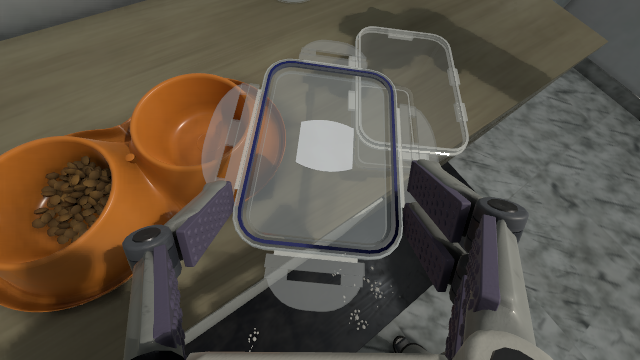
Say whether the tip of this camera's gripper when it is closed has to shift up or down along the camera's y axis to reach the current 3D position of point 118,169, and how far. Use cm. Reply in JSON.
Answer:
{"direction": "up", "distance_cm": 2.1}

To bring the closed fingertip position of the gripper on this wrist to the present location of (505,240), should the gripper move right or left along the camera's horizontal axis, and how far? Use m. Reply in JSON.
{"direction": "right", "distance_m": 0.051}

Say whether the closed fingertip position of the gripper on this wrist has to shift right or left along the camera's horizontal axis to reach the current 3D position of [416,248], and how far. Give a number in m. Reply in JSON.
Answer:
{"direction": "right", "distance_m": 0.049}

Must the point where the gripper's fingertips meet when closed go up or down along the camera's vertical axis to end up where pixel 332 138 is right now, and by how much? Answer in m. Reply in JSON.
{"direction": "up", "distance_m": 0.041}

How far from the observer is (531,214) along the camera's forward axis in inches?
49.29

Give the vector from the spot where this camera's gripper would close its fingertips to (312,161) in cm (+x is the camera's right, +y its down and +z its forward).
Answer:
(-0.5, -2.4, 2.4)

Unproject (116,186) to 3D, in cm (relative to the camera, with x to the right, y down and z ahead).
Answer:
(-15.2, 0.5, 17.9)

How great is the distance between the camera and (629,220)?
129.2cm

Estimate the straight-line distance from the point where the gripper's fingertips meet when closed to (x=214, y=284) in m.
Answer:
0.135

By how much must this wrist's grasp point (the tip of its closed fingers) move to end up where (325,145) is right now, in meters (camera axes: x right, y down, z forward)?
(0.004, -0.035, 0.029)

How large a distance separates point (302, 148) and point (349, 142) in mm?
32

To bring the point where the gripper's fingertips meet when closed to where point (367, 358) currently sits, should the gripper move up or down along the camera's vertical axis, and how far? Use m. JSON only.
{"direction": "down", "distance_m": 0.017}

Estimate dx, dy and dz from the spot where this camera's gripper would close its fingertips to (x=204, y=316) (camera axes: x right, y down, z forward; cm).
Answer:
(-9.2, 9.7, 6.1)

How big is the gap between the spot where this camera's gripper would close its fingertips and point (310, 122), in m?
0.063

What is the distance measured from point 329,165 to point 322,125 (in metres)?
0.031

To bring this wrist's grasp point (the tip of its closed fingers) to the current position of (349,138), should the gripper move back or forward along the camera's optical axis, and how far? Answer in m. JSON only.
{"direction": "forward", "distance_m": 0.033}

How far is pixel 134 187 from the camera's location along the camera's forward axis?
192 millimetres

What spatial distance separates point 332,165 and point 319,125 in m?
0.031

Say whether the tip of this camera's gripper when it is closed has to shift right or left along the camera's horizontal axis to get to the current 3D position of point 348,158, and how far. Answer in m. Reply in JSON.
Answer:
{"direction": "right", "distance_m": 0.019}

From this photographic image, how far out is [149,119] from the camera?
216 millimetres
